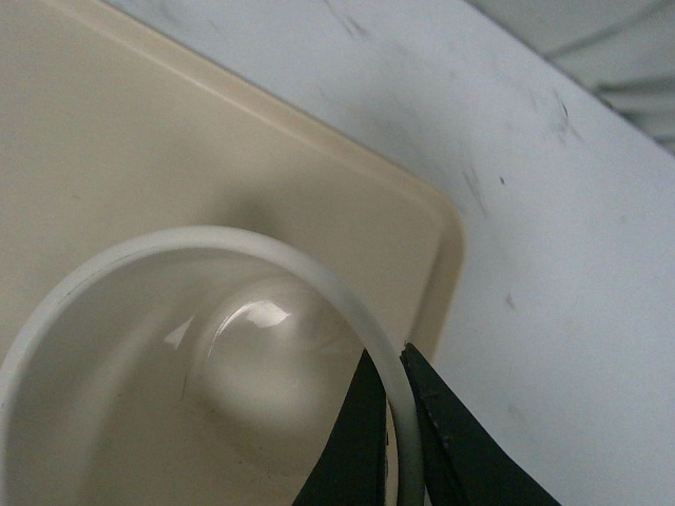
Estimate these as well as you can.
[INFO] the point at (469,146) camera range: 26.2 cm
[INFO] the point at (355,127) depth: 23.8 cm
[INFO] which nearer the point at (593,397) or the point at (343,434): the point at (343,434)
[INFO] the point at (444,317) distance from viewpoint: 22.9 cm
[INFO] depth of the point at (101,41): 19.7 cm
[INFO] the point at (470,465) range from camera: 6.3 cm
